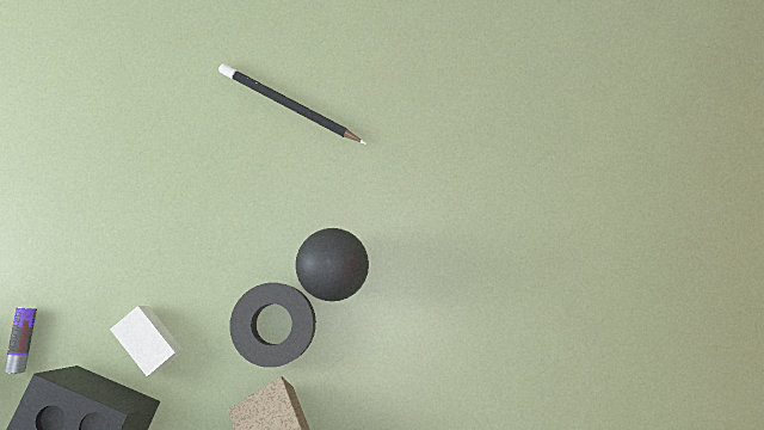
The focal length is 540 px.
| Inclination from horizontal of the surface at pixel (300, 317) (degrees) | 0 |
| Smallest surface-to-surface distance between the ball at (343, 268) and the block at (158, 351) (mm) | 110 |
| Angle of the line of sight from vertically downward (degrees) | 10 |
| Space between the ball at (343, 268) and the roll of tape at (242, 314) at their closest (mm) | 7 |
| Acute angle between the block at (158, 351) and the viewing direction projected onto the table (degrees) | 41 |
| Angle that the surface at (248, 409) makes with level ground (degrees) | 35 |
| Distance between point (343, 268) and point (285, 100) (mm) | 163 |
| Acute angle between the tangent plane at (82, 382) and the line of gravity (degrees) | 0 |
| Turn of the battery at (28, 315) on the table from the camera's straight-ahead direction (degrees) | 5 |
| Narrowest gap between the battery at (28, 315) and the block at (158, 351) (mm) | 69 |
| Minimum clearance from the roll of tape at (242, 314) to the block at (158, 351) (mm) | 44 |
